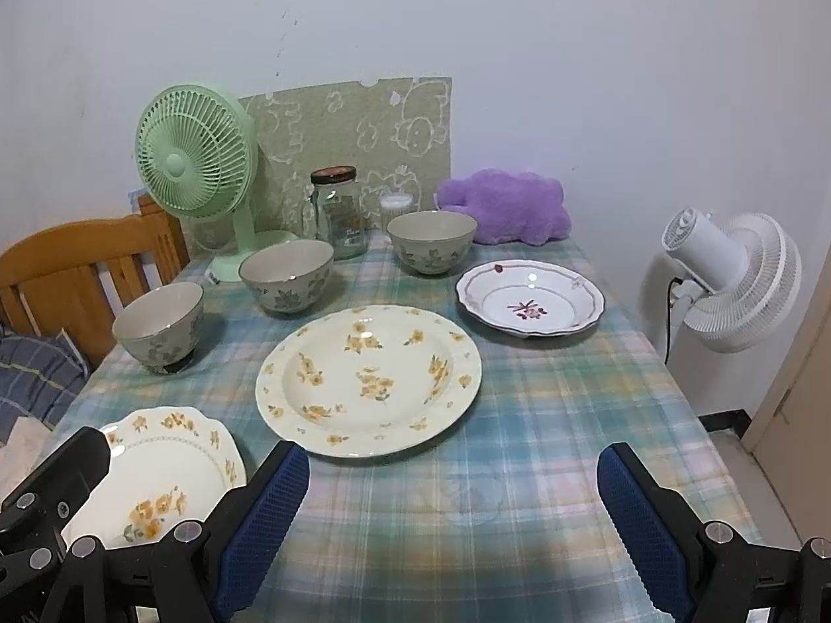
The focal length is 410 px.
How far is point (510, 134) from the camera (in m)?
0.648
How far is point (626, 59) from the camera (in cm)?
56.1
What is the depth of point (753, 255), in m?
0.573
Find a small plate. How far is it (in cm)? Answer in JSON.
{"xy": [519, 296], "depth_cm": 51.2}
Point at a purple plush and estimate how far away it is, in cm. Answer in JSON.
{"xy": [512, 206], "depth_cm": 63.2}
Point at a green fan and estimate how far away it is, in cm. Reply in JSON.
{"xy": [195, 138], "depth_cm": 40.7}
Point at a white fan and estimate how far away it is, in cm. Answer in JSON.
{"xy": [743, 267], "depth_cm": 58.4}
